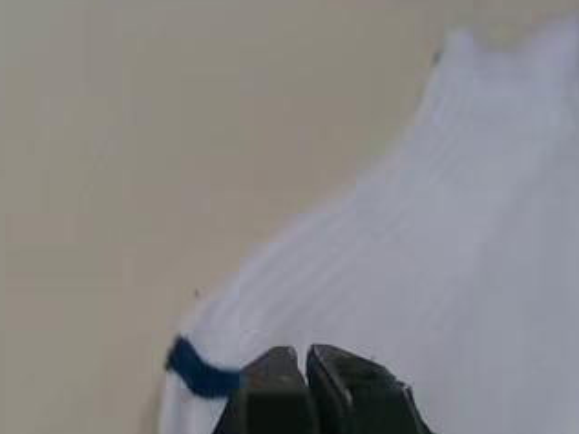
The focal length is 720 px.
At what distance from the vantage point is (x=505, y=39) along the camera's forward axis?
27.8 centimetres

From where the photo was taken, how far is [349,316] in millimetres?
152

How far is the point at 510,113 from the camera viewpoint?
0.772ft

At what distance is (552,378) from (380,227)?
53mm

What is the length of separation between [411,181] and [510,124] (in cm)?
5.2

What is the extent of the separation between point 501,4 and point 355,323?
0.196m

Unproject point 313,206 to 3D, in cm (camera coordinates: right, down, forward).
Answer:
(0.6, -0.2, 19.3)

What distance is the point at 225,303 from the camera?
0.144 metres

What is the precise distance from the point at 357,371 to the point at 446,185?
0.123 metres

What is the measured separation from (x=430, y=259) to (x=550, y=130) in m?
0.079

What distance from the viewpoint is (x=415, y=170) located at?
0.662 ft

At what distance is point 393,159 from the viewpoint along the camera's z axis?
0.211m

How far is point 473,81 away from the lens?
0.814ft

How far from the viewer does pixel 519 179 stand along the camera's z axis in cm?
20.3

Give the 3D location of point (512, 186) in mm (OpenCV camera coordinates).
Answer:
(59, -8, 200)

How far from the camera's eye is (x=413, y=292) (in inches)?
6.44

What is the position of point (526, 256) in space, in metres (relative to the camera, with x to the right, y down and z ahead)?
(0.056, 0.010, 0.177)
